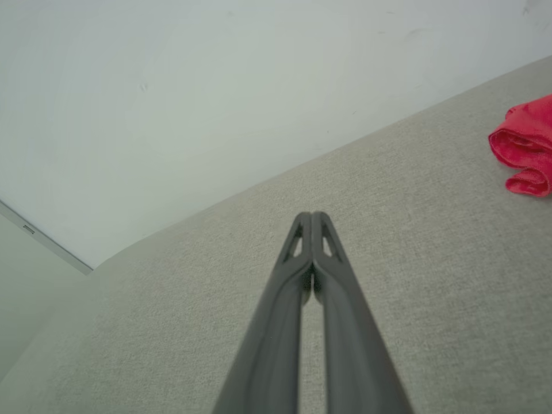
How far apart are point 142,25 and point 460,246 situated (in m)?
0.68

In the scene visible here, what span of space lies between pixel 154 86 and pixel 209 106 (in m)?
0.12

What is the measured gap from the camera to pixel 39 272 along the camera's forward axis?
3.337ft

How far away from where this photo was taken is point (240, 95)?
625 mm

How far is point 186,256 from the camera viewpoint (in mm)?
439

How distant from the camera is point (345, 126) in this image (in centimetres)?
61.9

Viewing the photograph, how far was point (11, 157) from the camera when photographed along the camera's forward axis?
0.86 meters

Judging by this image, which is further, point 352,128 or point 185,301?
point 352,128

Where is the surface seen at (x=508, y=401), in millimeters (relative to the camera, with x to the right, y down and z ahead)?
(116, 98, 124)

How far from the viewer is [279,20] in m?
0.53

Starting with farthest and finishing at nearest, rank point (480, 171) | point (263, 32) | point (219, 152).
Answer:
point (219, 152)
point (263, 32)
point (480, 171)

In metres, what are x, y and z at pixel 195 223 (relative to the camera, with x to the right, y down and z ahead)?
(-0.146, 0.031, 0.539)

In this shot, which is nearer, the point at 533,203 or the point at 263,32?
the point at 533,203

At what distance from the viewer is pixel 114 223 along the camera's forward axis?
960mm

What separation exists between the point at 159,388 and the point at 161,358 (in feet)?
0.10

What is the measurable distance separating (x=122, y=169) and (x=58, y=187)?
257mm

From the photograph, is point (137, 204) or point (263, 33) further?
point (137, 204)

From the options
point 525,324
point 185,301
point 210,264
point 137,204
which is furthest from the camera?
point 137,204

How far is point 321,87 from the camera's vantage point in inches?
22.83

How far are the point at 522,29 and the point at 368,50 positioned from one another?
0.923 feet

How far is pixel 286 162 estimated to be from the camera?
27.55 inches

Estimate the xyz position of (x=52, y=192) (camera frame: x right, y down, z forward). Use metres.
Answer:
(-0.679, -0.045, 0.922)

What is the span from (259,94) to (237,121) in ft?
0.28
